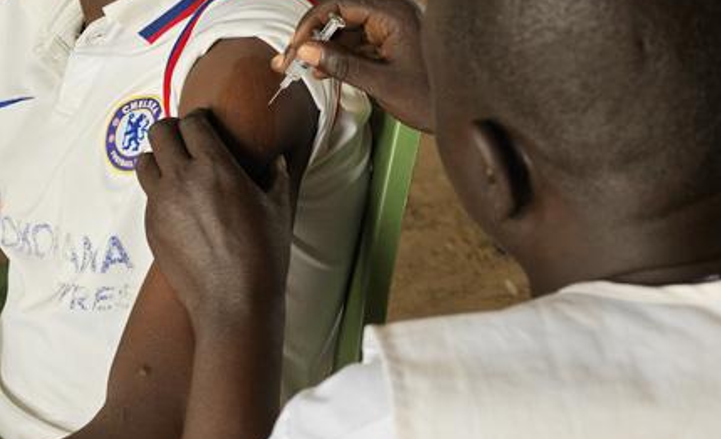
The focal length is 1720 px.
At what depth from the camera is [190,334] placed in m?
1.41

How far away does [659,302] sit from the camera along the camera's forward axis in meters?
0.97

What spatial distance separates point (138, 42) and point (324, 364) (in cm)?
36

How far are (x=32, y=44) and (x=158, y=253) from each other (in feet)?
1.45

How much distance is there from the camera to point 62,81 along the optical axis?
1.66m

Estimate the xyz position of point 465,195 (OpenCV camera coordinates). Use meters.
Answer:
(0.06, -0.01, 1.06)

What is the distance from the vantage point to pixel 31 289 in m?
1.62

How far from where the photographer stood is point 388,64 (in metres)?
1.50

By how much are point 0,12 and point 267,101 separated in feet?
1.57

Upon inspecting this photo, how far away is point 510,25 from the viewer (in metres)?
0.97

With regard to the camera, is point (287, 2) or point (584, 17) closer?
point (584, 17)

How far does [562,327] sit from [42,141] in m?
0.80

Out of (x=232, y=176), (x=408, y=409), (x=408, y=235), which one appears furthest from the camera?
(x=408, y=235)

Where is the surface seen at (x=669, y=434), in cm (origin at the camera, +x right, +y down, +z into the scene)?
(17, 12, 93)

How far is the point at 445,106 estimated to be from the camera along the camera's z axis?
1.05 meters

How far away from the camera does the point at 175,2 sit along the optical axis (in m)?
1.58

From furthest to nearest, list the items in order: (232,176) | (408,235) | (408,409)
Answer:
(408,235), (232,176), (408,409)

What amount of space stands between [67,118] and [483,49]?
707mm

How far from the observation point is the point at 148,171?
1366mm

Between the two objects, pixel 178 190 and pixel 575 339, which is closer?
pixel 575 339

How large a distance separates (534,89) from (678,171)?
0.10 m

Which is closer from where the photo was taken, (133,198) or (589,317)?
(589,317)

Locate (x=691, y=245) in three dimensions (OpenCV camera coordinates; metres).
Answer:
(0.19, 0.02, 1.00)
